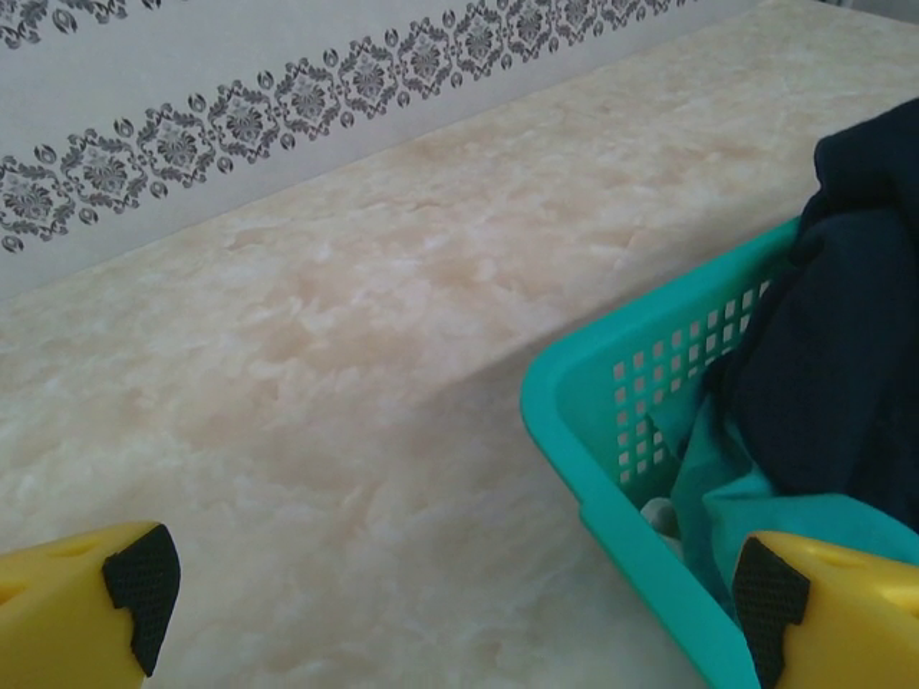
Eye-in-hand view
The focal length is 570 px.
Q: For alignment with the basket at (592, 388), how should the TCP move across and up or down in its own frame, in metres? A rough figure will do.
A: Aligning the claw with the basket at (592, 388) in the gripper's own frame takes 0.06 m to the right and 0.04 m down.
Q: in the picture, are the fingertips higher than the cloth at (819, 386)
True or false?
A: False.
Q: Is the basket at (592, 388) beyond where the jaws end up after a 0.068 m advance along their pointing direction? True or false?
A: true
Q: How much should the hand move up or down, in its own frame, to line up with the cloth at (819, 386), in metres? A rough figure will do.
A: The gripper's vertical error to the cloth at (819, 386), expressed in its own frame, is 0.02 m down.
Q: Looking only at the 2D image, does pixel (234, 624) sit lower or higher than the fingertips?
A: Pixel (234, 624) is lower in the 2D image.
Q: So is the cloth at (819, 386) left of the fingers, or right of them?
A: To reach the cloth at (819, 386), the hand has to go right.
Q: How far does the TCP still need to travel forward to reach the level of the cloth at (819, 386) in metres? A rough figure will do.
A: The along-axis distance from the fingertips to the cloth at (819, 386) works out to 0.09 m.
